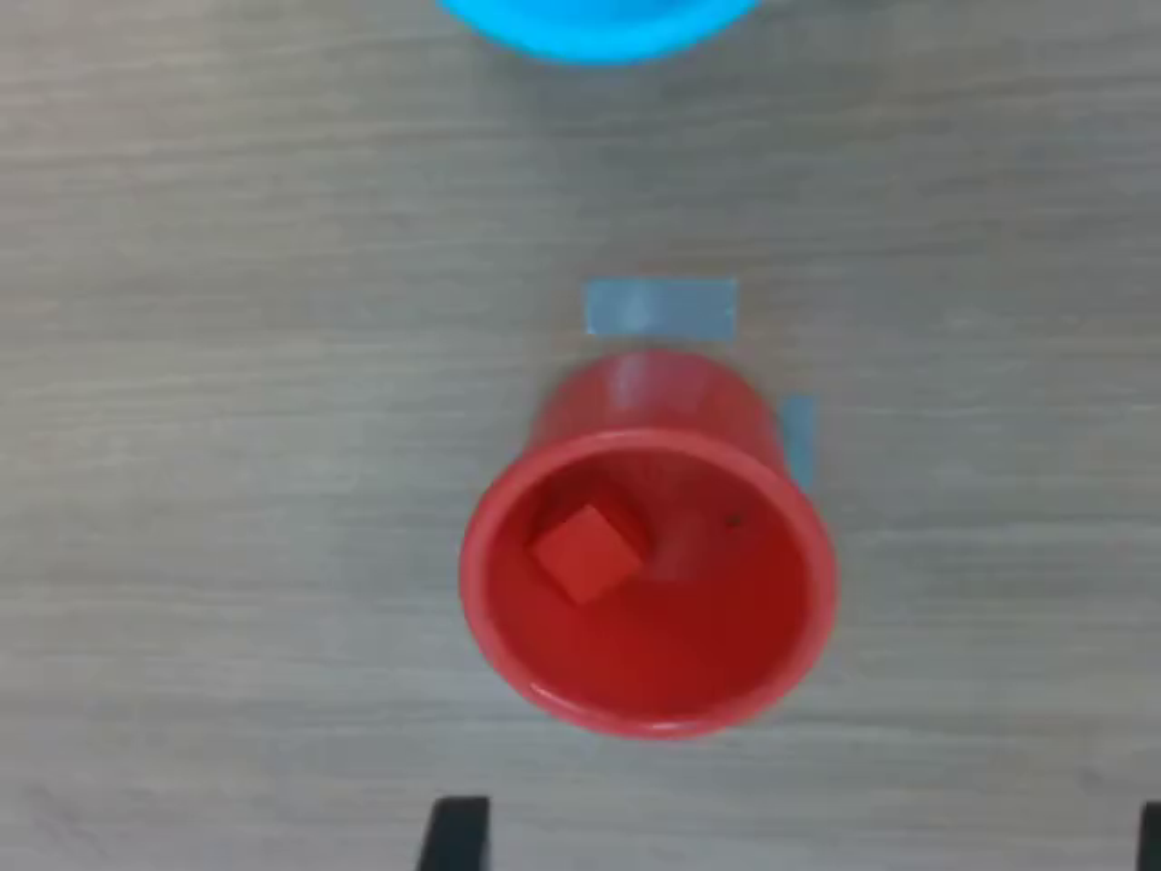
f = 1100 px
I'm curious how wide the red cup is. Answer: 92 millimetres
